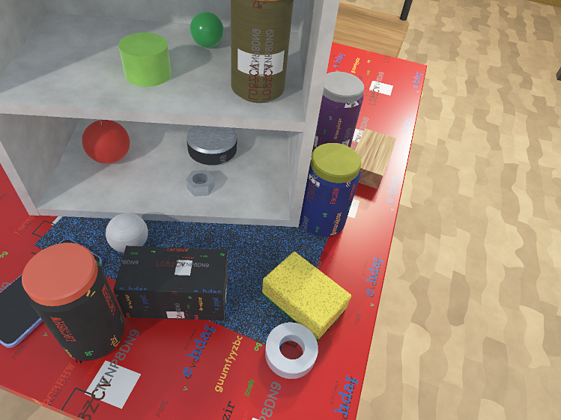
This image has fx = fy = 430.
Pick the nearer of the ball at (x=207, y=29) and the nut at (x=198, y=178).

The ball.

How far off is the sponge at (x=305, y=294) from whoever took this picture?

Approx. 55.9 cm.

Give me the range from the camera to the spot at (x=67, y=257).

Approx. 44.2 cm.

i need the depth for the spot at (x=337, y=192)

Approx. 59.1 cm.

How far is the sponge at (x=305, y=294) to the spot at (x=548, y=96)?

Approx. 234.2 cm.

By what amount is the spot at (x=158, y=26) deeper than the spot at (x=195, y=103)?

Approx. 11.7 cm.

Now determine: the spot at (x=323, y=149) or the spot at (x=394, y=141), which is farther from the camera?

The spot at (x=394, y=141).

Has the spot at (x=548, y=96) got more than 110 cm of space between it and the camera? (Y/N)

Y.

